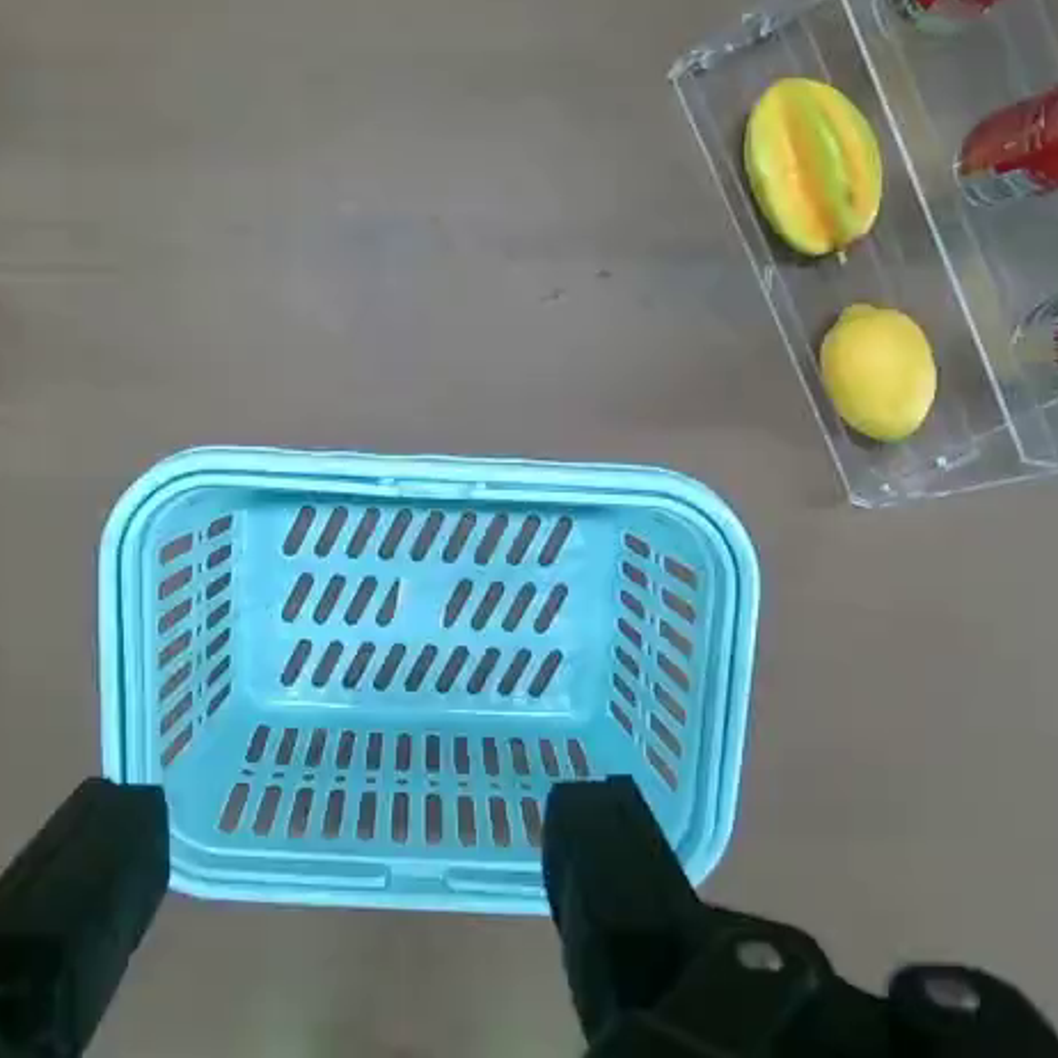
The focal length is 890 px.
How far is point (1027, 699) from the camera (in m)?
0.622
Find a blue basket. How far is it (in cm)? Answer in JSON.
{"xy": [422, 672], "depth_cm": 62.2}
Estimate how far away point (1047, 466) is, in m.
0.575
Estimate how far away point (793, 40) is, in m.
0.548
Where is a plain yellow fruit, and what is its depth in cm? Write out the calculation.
Location: (875, 369)
Edges: (878, 308), (878, 440)
Apparent span = 440 − 308 = 132 px
Real span ≈ 8.2 cm
Distance = focal length × real span ÷ apparent span = 890 × 8.2 ÷ 132 = 55.3 cm
